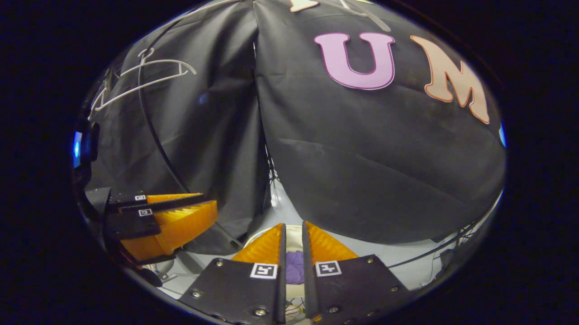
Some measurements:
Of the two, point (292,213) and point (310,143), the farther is point (292,213).
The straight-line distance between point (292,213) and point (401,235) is 742 mm.
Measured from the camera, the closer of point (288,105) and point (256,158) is point (288,105).
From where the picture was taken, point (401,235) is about 539 mm away.
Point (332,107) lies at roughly 490 mm from the camera.
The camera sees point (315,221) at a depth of 878 mm.
